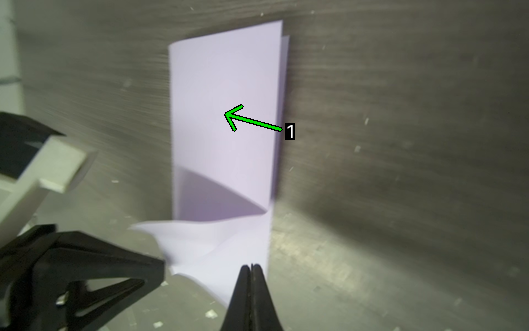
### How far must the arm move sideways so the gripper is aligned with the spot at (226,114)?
For the fingers to line up with the spot at (226,114), the hand should shift 1.9 centimetres left.

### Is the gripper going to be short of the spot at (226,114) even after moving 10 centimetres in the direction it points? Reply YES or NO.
NO

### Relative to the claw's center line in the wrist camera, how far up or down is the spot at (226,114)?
The vertical component of the spot at (226,114)'s offset from the gripper axis, in the wrist image, is 5.7 centimetres up.

